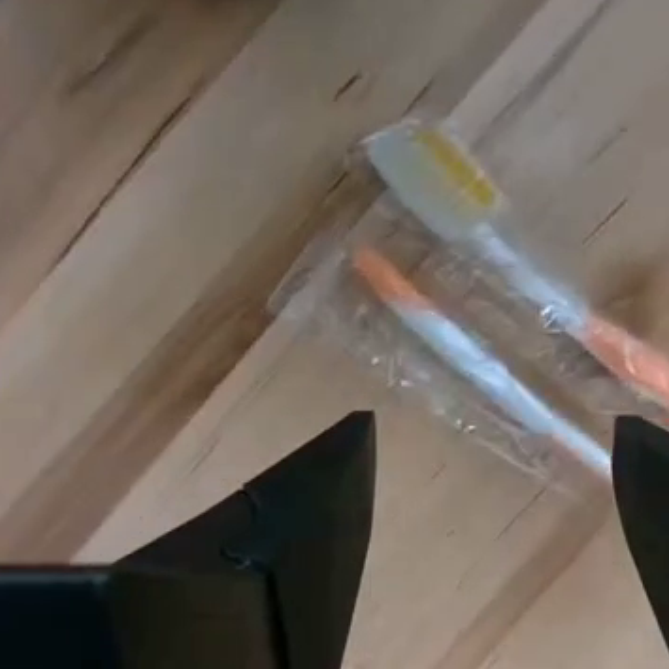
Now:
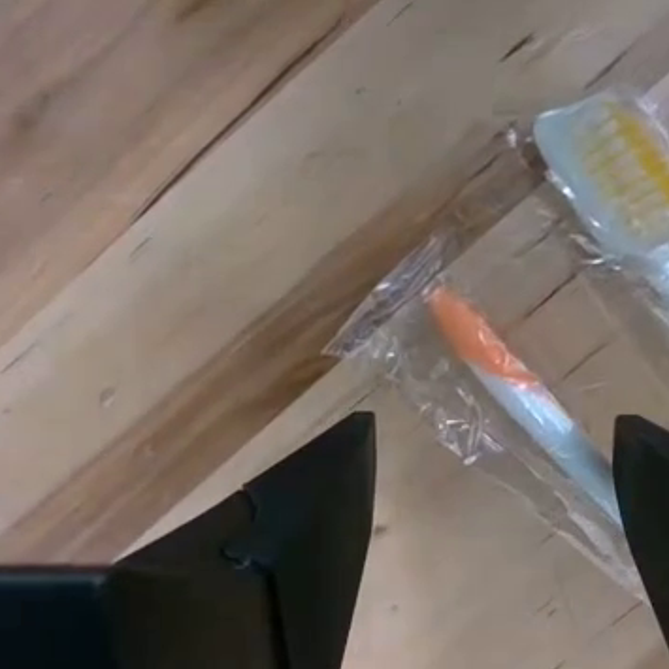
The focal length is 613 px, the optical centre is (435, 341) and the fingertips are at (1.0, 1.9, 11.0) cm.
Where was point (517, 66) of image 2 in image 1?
[350, 101]
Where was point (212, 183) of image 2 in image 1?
[118, 223]
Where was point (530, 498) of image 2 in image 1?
[450, 413]
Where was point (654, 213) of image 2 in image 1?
[469, 208]
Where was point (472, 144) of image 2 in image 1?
[323, 164]
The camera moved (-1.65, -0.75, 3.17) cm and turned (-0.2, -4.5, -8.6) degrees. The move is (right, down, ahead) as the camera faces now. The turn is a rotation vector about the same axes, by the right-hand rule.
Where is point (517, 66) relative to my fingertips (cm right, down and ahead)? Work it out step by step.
In image 1: (350, 101)
Lens distortion: small
With the camera's turn undone = (350, 101) rotated by (0.2, 4.5, 8.6) degrees = (435, 93)
Shift in x = 435 − 517 = -82 px
Pixels from centre = 435 − 435 = 0 px
Depth = (focal length × move right − pixels from centre × move ahead) ÷ shift = (613 × (-1.65) − 0 × 3.17) ÷ (-82) = (-1011.45 − 0) ÷ (-82) = -1011.45 ÷ (-82) = 12.3 cm
Right of the camera = (x − centre x) × depth ÷ focal length = (517 − 435) × 12.3 ÷ 613 = 1.6 cm
Down from the camera = (y − centre y) × depth ÷ focal length = (66 − 341) × 12.3 ÷ 613 = -5.5 cm
From the fingertips = (right, down, depth) − fingertips = (1.6, -5.5, 12.3) − (1.0, 1.9, 11.0) = (0.6, -7.4, 1.3) cm
Between the fingers? no
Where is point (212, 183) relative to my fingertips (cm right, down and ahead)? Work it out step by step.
In image 1: (118, 223)
Lens distortion: small, but the point shifts too little to triangulate reliably
Depth ≈ 11.7 cm
Right of the camera = (x − centre x) × depth ÷ focal length = (212 − 435) × 11.7 ÷ 613 = -4.3 cm
Down from the camera = (y − centre y) × depth ÷ focal length = (183 − 341) × 11.7 ÷ 613 = -3.0 cm
From the fingertips = (right, down, depth) − fingertips = (-4.3, -3.0, 11.7) − (1.0, 1.9, 11.0) = (-5.3, -4.9, 0.7) cm
Between the fingers? no
